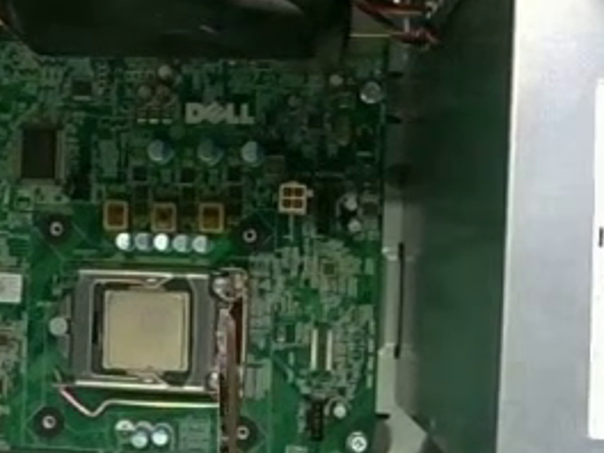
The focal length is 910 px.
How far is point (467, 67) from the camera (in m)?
0.246
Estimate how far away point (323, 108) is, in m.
0.344
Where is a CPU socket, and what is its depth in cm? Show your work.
Location: (140, 321)
Endpoints: (72, 327), (213, 333)
Size in pixels = sqrt((213 - 72)^2 + (333 - 327)^2) = 141 px
Physical size: about 5.4 cm
Distance from the camera = focal length * physical size / size in pixels = 910 * 5.4 / 141 = 34.9 cm
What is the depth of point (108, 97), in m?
0.352
